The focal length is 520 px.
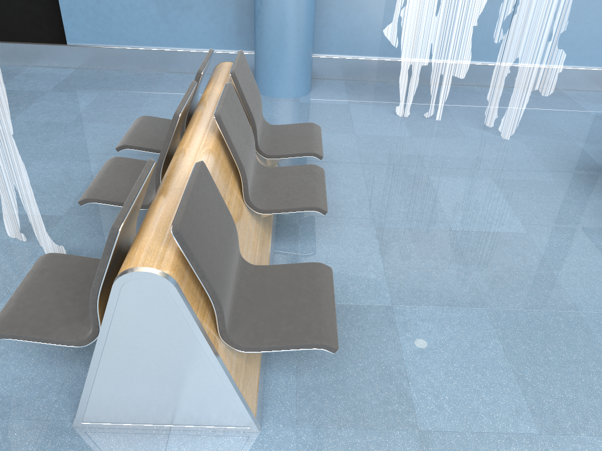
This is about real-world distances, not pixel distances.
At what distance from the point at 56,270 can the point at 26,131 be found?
104 inches

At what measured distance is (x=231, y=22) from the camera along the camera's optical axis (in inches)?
217

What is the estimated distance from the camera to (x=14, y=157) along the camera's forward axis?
2.63 m

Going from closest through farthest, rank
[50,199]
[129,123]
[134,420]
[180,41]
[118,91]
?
[134,420] → [50,199] → [129,123] → [118,91] → [180,41]

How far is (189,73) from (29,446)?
4.58 meters

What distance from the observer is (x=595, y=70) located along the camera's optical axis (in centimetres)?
576

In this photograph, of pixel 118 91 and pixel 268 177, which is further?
pixel 118 91

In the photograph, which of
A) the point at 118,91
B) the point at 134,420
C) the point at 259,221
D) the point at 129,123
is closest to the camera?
the point at 134,420

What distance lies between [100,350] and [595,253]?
287 cm

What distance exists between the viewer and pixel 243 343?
6.30ft

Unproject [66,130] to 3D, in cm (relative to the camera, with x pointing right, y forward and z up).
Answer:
(-197, 436, 80)

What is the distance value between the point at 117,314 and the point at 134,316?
2.2 inches

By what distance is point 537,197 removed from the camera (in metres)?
3.76

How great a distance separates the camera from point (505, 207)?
11.8ft

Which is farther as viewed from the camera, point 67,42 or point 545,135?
point 67,42

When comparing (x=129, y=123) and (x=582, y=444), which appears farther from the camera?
(x=129, y=123)

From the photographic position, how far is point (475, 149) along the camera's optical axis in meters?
4.40

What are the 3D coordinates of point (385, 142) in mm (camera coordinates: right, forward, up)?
(717, 4431, 702)

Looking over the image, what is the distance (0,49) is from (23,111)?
1.53m

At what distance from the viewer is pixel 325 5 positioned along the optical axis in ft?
17.8

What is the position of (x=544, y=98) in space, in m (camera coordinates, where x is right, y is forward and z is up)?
(2.62, 5.60, 1.37)

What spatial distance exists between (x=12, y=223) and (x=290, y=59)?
3.03 metres

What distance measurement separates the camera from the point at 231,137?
2530 millimetres
